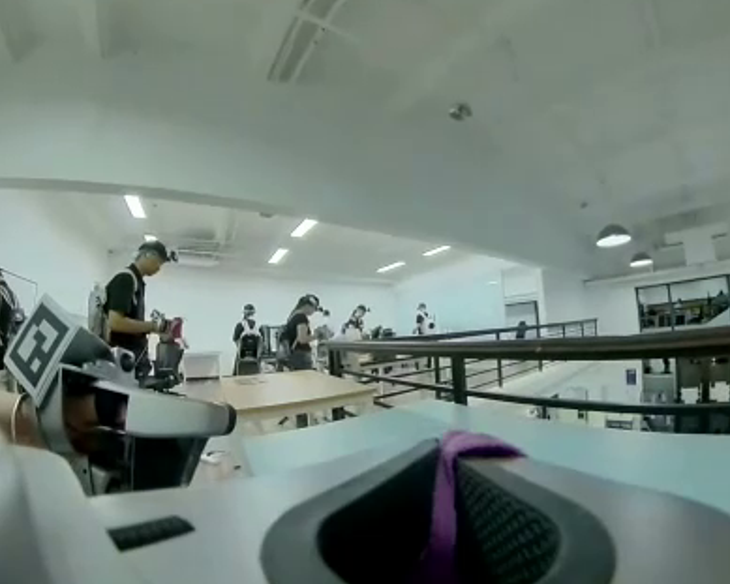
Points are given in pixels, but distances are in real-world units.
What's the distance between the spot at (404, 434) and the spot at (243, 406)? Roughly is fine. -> Approx. 86 centimetres.
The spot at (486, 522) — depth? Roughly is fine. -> Approx. 7 centimetres.
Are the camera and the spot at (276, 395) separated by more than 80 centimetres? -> Yes.
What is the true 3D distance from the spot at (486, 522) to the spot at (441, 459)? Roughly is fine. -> Approx. 3 centimetres.
